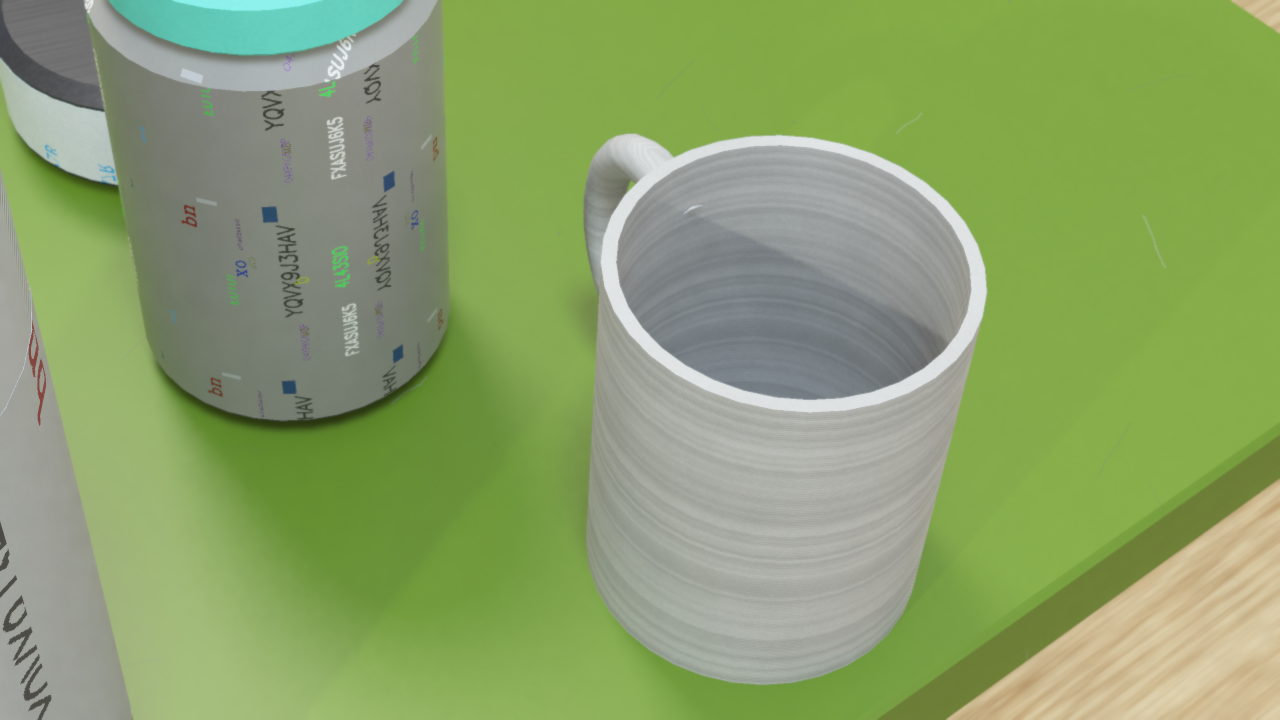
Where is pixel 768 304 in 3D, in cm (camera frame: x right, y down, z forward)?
(2.9, -1.3, 47.3)

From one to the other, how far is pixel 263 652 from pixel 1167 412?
0.750ft

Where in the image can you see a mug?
(750,481)

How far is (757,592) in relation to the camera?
1.414 ft

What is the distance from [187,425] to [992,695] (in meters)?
1.025

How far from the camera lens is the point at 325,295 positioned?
0.463 meters

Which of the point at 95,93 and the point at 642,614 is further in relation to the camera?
the point at 95,93

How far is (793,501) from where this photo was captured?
1.338 feet

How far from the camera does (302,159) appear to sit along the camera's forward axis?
0.432 meters

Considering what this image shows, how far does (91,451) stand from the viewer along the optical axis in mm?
490

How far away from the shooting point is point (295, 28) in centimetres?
41.0

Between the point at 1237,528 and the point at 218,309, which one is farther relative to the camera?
the point at 1237,528

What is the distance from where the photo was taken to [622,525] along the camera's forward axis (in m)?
0.441

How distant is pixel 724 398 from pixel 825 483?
3.0 centimetres

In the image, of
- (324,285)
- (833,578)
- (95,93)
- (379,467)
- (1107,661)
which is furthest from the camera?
(1107,661)

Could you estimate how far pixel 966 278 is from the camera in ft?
1.372

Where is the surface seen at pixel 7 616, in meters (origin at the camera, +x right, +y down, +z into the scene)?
(-0.097, 0.039, 0.318)

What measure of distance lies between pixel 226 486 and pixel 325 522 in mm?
26
